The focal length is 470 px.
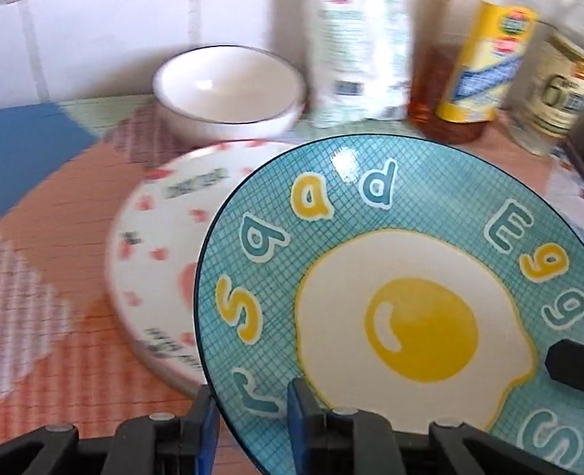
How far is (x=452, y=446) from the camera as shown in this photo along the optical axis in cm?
8.5

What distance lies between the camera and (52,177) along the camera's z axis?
0.364 meters

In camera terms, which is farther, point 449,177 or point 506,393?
point 449,177

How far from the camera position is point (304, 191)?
0.223 meters

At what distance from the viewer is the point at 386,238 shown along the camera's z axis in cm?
22.8

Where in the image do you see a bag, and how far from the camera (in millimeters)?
[362, 49], 388 millimeters

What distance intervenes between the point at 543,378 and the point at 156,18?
400 millimetres

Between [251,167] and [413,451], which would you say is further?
[251,167]

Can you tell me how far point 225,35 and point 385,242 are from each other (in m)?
0.286

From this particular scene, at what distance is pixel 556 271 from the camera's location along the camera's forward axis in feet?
0.690

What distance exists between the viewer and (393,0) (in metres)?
0.387

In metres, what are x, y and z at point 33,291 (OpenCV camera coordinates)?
(-0.181, 0.035, 0.299)

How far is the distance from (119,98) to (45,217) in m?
0.153

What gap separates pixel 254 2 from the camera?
0.392 metres

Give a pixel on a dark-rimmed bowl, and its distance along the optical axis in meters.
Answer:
[229, 93], 0.412 meters

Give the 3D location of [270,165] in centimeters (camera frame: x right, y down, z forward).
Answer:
(-1.0, -3.3, 21.6)

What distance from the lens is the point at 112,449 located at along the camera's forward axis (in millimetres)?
79

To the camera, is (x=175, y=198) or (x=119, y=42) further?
(x=119, y=42)

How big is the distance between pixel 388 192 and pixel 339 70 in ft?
0.668
